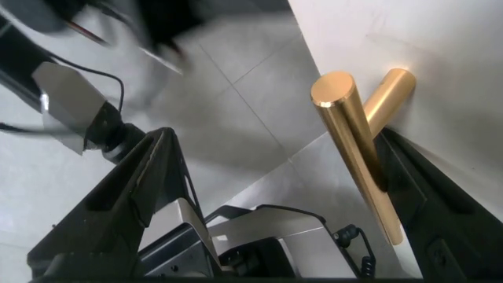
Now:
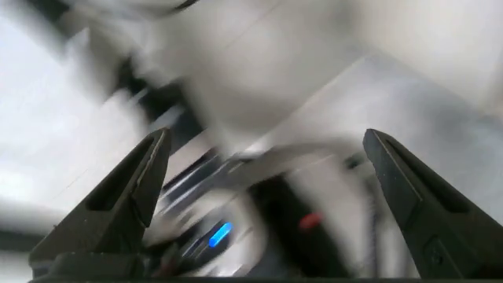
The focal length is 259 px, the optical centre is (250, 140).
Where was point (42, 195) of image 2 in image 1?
[28, 227]
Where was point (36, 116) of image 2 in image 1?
[19, 161]
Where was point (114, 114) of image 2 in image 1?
[96, 162]
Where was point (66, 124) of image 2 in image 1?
[49, 168]
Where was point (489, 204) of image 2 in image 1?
out of view
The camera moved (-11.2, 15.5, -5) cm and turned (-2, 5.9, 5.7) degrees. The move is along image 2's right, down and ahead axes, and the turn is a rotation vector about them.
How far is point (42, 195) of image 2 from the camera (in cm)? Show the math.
Same point in image 1: (28, 227)
Lens distortion: small
Without the rotation = (28, 227) rotated by (2, -5.9, -5.7) degrees = (-9, 250)
Parallax in y = 250 - 195 = 55 px
Pixels from centre = 250 - 140 = 110 px
Depth = (focal length * move down - pixels from centre * move ahead) / parallax = (259 * 15.5 - 110 * (-5)) / 55 = (4014.5 - (-550)) / 55 = 4564.5 / 55 = 83.0 cm
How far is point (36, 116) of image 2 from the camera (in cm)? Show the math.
Same point in image 1: (19, 161)
Lens distortion: small
Without the rotation = (19, 161) rotated by (2, -5.9, -5.7) degrees = (-30, 180)
Parallax in x = -30 - 36 = -66 px
Pixels from centre = -30 - 250 = -280 px
Depth = (focal length * move right - pixels from centre * move ahead) / parallax = (259 * (-11.2) - (-280) * (-5)) / (-66) = (-2900.8 - 1400) / (-66) = -4300.8 / (-66) = 65.2 cm
